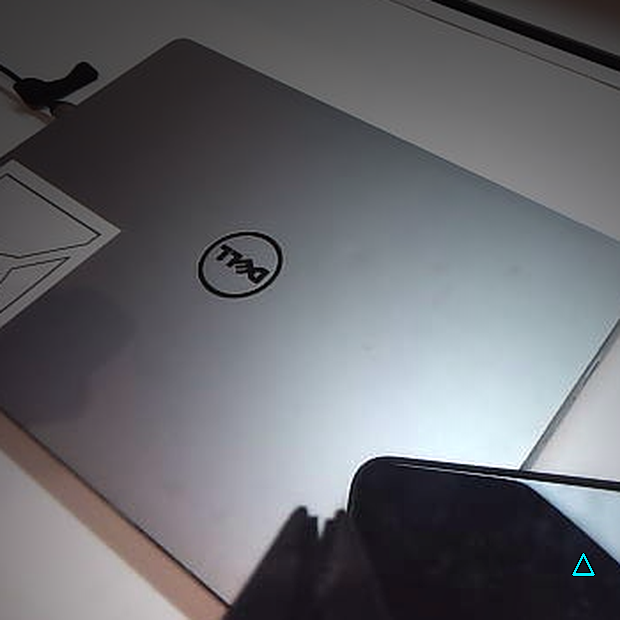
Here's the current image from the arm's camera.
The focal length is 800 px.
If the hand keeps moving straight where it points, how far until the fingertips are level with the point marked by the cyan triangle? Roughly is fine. About 0.12 m
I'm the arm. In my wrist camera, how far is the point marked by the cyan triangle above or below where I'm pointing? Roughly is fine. Down by 0.17 m
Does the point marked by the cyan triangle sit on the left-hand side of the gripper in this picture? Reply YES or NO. NO
